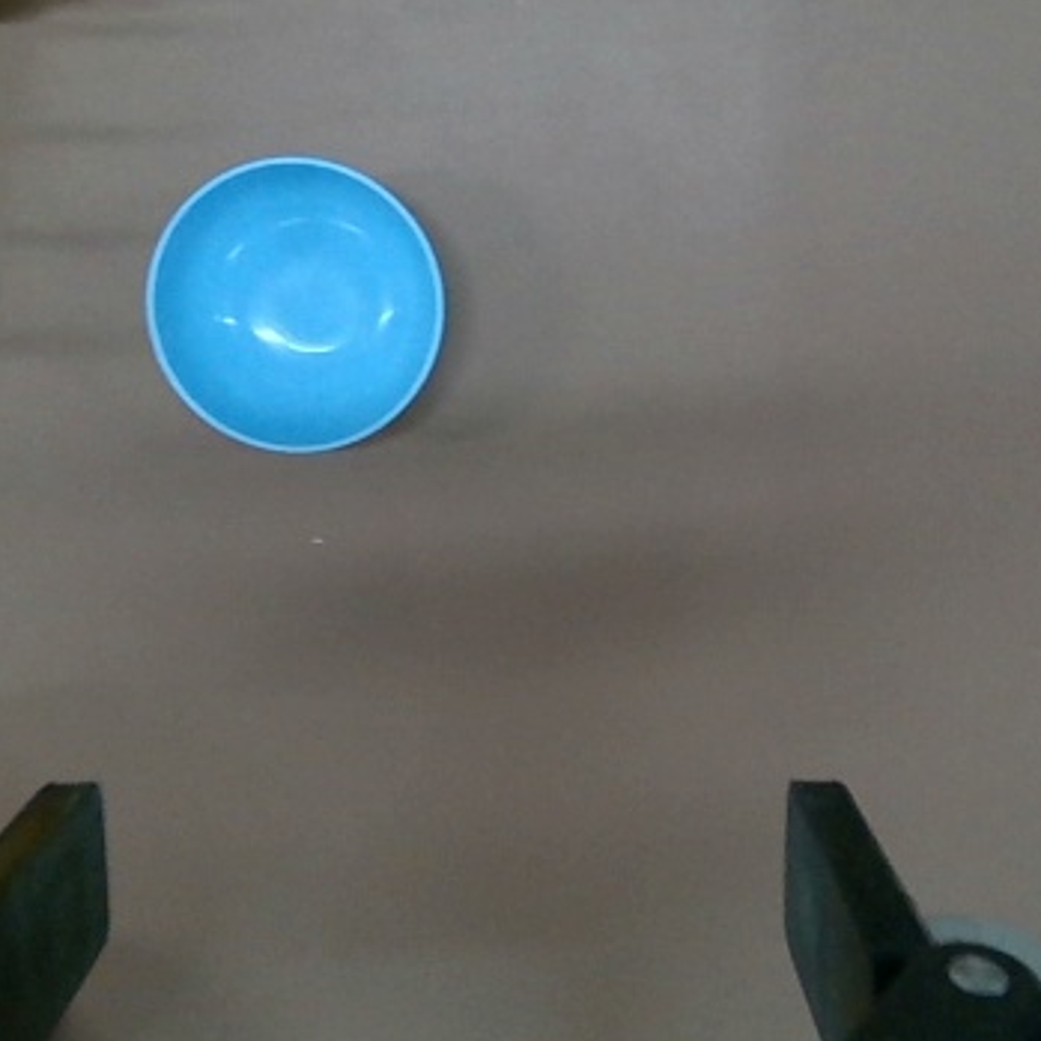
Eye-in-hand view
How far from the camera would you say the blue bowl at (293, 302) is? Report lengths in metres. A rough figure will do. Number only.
0.56
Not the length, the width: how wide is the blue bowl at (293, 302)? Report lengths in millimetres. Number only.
138
